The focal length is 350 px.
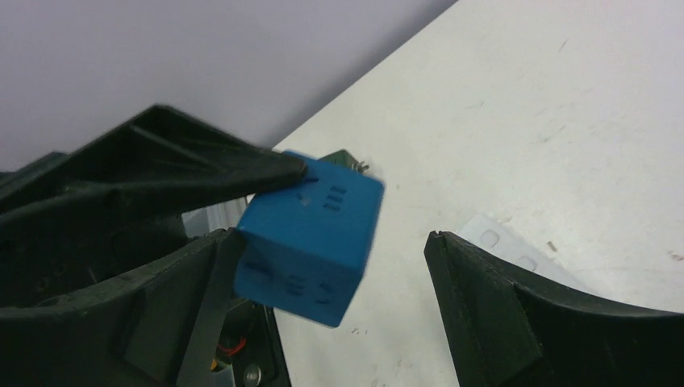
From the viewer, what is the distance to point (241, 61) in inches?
20.92

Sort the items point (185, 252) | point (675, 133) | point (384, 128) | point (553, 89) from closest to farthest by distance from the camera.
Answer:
point (185, 252), point (675, 133), point (553, 89), point (384, 128)

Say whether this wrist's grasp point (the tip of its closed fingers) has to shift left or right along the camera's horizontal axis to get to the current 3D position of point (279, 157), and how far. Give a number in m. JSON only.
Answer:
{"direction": "left", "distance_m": 0.026}

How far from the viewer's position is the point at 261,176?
0.155 m

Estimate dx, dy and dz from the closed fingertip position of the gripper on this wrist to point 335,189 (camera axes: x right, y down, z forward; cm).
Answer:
(0.1, -2.0, 2.0)

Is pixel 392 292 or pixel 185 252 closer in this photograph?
pixel 185 252

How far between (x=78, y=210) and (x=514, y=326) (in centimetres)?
13.7

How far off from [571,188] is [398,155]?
0.213m

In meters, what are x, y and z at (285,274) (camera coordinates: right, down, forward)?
(-0.024, 0.036, 0.156)

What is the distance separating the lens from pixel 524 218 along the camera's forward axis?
37.7 centimetres

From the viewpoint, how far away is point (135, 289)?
8.1cm

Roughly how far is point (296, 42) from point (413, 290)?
0.401 m

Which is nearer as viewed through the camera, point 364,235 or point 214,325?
point 214,325

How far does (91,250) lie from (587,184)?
0.420m

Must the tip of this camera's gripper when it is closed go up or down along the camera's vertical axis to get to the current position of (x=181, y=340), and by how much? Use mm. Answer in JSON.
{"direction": "down", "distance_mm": 23}

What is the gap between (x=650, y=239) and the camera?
0.313 m

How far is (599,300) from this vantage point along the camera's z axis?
7.6 cm

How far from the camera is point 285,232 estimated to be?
0.485 ft

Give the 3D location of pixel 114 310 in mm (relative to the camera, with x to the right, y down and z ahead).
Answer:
(-44, 23, 68)

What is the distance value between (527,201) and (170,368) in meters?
0.386

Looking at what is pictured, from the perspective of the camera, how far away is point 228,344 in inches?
19.30

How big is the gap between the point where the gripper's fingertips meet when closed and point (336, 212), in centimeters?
1.4

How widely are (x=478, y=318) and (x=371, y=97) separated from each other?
1.671 ft

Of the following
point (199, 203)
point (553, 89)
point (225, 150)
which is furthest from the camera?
point (553, 89)

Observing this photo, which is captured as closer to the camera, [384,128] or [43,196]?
[43,196]

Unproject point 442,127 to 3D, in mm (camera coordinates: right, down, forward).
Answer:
(141, -89, 477)

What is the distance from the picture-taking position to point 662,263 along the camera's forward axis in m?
0.302
